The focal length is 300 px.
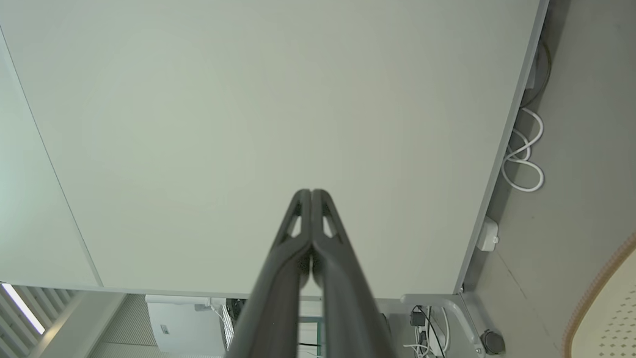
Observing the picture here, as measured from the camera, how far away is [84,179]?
78.1 cm

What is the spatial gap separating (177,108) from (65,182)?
411mm

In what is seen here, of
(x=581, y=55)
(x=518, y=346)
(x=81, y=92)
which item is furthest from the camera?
(x=518, y=346)

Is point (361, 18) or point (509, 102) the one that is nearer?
point (361, 18)

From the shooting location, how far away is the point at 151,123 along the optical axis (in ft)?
2.336

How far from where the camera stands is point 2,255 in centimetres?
91.5

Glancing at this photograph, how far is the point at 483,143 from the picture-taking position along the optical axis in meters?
0.729

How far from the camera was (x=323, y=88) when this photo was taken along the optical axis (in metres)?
0.674

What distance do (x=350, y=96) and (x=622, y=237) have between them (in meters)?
0.566

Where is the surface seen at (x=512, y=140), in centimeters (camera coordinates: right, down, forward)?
(52.0, -10.4, 79.7)

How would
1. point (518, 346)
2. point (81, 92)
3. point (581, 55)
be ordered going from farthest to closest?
point (518, 346)
point (81, 92)
point (581, 55)

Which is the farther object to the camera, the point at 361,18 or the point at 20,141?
the point at 20,141

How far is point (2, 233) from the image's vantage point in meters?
0.872

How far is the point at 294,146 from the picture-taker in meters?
0.738

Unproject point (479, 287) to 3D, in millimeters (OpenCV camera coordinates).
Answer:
(522, 352, 957)

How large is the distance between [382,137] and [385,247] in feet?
1.124

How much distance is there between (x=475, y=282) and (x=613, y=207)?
1.825 ft

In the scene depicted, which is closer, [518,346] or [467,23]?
[467,23]

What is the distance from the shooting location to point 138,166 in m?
0.765

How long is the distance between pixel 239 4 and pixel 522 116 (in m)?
0.726

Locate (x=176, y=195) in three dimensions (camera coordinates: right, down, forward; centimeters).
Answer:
(-38.7, 4.4, 80.6)

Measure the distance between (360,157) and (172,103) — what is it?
1.527ft

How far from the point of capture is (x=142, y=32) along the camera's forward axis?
24.40 inches
